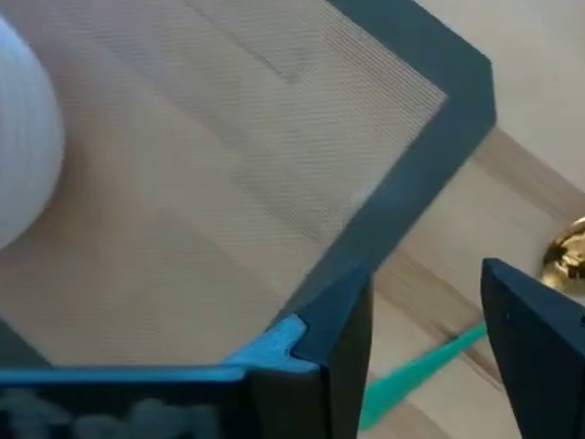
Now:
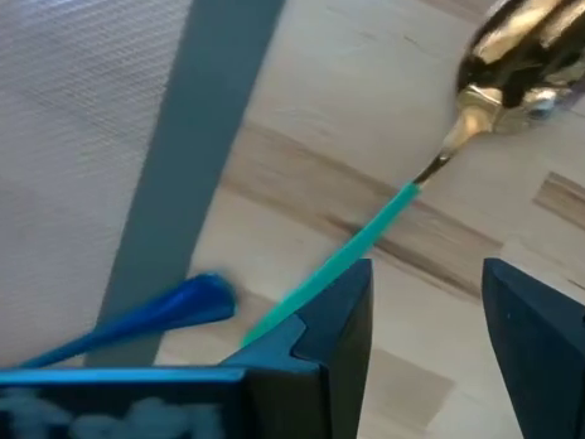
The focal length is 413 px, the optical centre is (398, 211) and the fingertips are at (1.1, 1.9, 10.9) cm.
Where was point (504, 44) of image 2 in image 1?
[581, 244]
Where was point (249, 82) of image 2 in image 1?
[408, 223]
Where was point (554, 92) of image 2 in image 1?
out of view
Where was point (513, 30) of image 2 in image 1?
out of view
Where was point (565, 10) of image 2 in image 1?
out of view
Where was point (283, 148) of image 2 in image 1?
[417, 270]
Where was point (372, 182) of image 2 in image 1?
[473, 307]
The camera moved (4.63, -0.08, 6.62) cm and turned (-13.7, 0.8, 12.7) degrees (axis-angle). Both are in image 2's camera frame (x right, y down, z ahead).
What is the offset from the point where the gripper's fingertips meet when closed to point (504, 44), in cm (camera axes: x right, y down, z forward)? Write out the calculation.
Match in image 1: (581, 244)
Lens distortion: small
Without the rotation = (581, 244) rotated by (13.7, -0.8, -12.7) degrees = (570, 104)
Shift in x = 570 - 504 = 66 px
Pixels from centre = 570 - 398 = 172 px
Depth = (focal length × move right - pixels from centre × move ahead) / shift = (413 × 4.63 - 172 × 6.62) / 66 = (1912.19 - 1138.64) / 66 = 773.55 / 66 = 11.7 cm
Right of the camera = (x - centre x) × depth / focal length = (504 - 398) × 11.7 / 413 = 3.0 cm
Down from the camera = (y - centre y) × depth / focal length = (44 - 211) × 11.7 / 413 = -4.7 cm
From the fingertips = (right, down, depth) - fingertips = (3.0, -4.7, 11.7) - (1.1, 1.9, 10.9) = (1.9, -6.6, 0.8) cm
Would the fingertips close on that exact spot? no
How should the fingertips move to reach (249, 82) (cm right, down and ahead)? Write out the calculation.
Match in image 1: (408, 223)
Lens distortion: small
Without the rotation = (408, 223) rotated by (13.7, -0.8, -12.7) degrees = (394, 122)
Shift in x = 394 - 249 = 145 px
Pixels from centre = 394 - 398 = -4 px
Depth = (focal length × move right - pixels from centre × move ahead) / shift = (413 × 4.63 - (-4) × 6.62) / 145 = (1912.19 - (-26.48)) / 145 = 1938.67 / 145 = 13.4 cm
Right of the camera = (x - centre x) × depth / focal length = (249 - 398) × 13.4 / 413 = -4.8 cm
Down from the camera = (y - centre y) × depth / focal length = (82 - 211) × 13.4 / 413 = -4.2 cm
From the fingertips = (right, down, depth) - fingertips = (-4.8, -4.2, 13.4) - (1.1, 1.9, 10.9) = (-5.9, -6.1, 2.5) cm
Would the fingertips close on that exact spot? no
